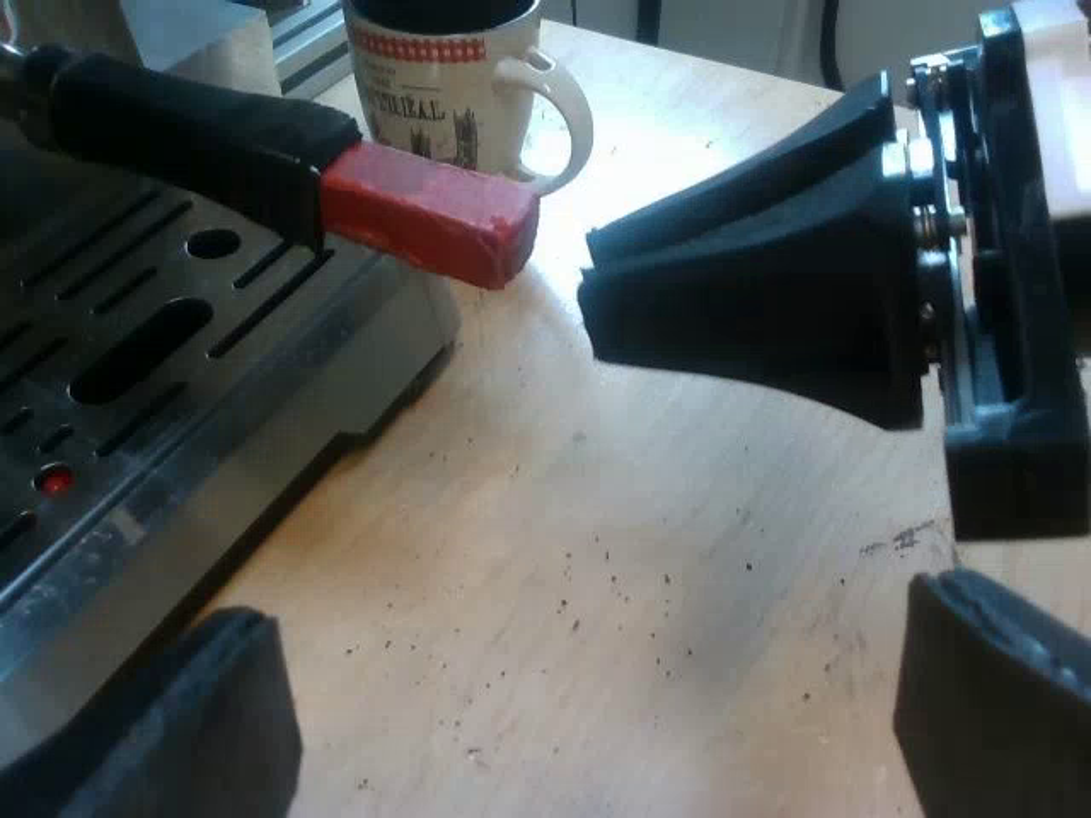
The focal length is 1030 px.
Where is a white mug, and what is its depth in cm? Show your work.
Position in the image: (469, 86)
Edges: (360, 97), (583, 97)
Size in the image = 583 - 360 = 223 px
True size: about 9.4 cm
Distance from the camera = focal length * true size / size in the image = 1030 * 9.4 / 223 = 43.4 cm
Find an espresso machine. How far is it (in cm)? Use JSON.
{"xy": [207, 459], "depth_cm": 31.1}
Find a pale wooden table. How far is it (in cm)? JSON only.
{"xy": [682, 513], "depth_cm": 36.5}
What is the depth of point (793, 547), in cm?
35.5
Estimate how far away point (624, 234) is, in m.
0.236
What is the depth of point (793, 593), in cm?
34.2
